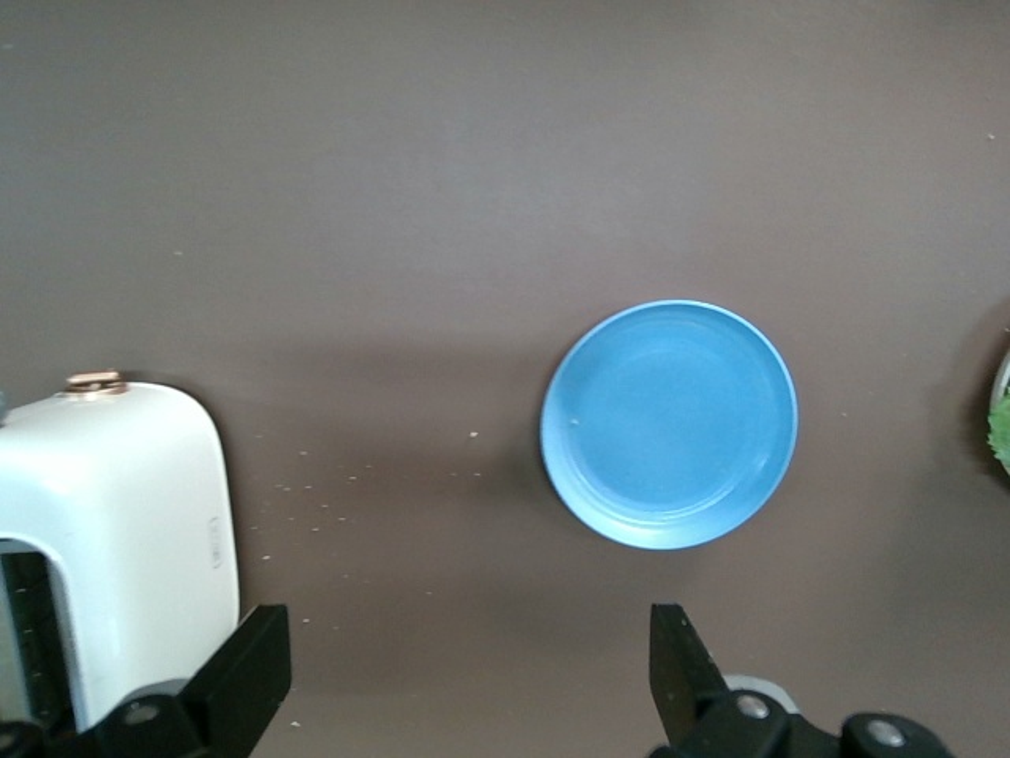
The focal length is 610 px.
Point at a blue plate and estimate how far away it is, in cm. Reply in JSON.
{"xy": [668, 422], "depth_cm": 48.7}
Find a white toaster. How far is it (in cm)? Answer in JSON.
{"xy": [117, 537], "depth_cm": 33.8}
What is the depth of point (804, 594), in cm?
53.1
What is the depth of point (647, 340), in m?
0.471
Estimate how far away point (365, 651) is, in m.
0.520
